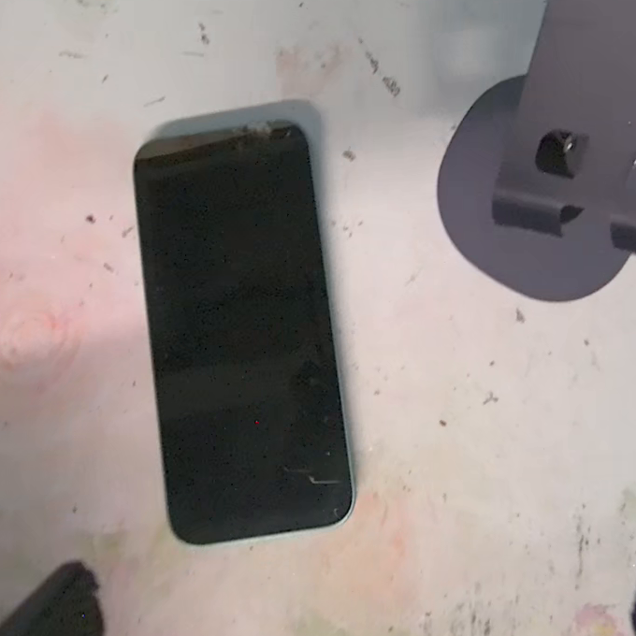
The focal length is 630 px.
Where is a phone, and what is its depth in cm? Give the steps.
Pixel: (227, 200)
Opposite edges: (150, 343), (331, 320)
Apparent size = √((331 - 150)² + (343 - 320)²) = 182 px
Physical size ≈ 7.0 cm
Depth = focal length × physical size / apparent size = 630 × 7.0 / 182 = 24.2 cm
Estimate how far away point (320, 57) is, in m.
0.264
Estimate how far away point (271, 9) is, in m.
0.266
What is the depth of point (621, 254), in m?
0.252
